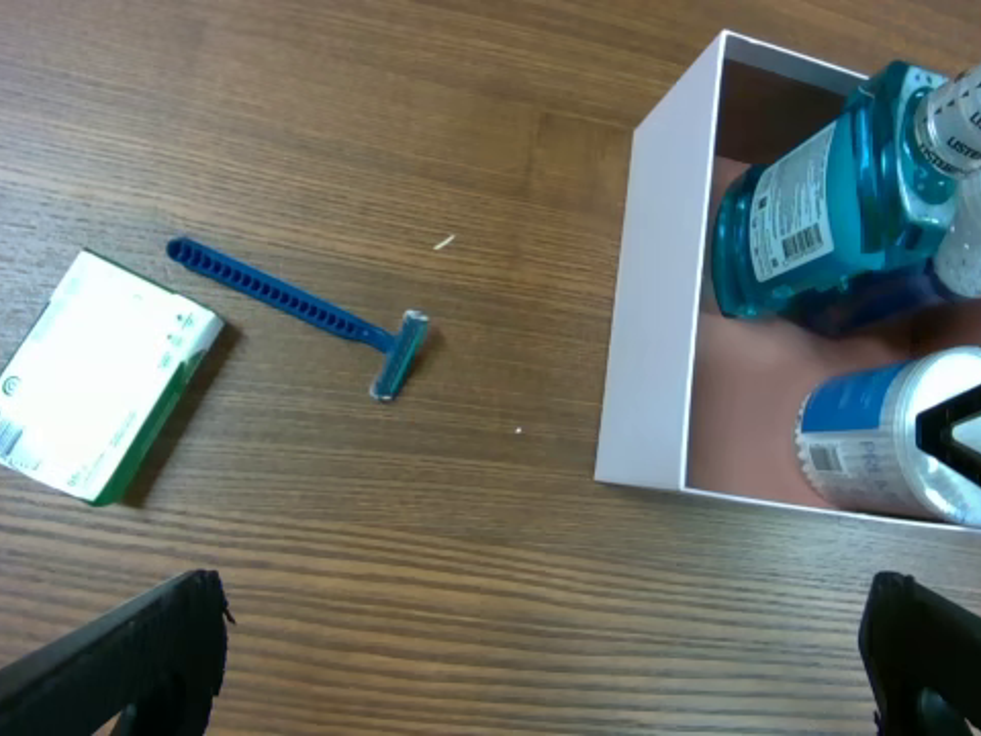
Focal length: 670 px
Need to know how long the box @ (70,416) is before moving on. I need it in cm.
8.5
